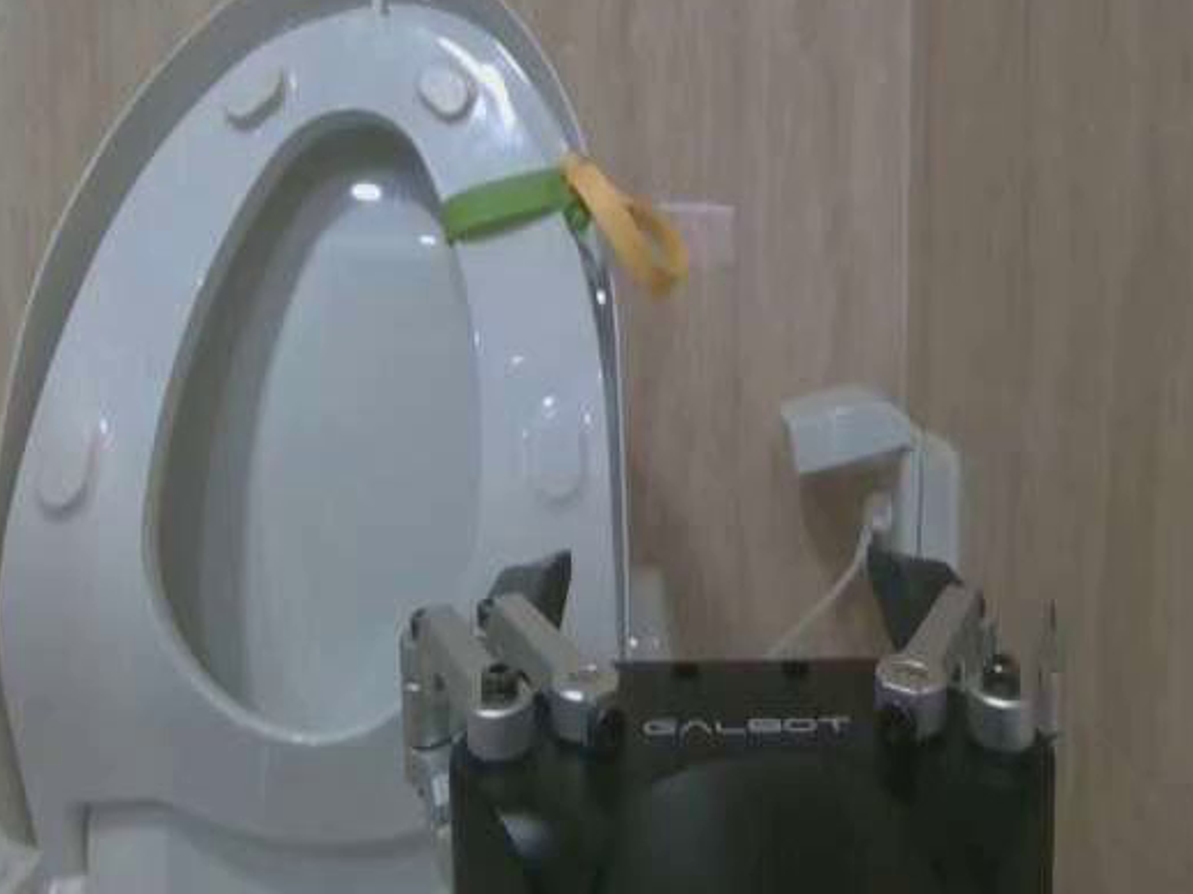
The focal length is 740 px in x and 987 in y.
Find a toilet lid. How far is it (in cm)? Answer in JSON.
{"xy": [298, 415], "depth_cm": 52.2}
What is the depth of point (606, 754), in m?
0.127
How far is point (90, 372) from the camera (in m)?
0.461
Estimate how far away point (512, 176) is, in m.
0.494
